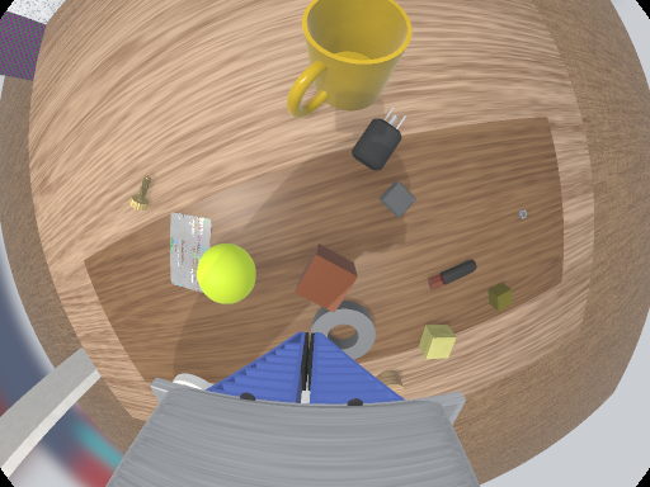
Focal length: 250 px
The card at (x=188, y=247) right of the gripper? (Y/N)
N
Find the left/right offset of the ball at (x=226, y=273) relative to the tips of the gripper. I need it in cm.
7.3 cm left
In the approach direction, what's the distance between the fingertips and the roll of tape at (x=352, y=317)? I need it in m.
Approx. 0.104 m
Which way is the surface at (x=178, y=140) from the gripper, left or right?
Left
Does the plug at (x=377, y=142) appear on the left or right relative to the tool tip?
Right
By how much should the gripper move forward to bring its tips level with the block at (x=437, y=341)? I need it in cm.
Approx. 9.2 cm
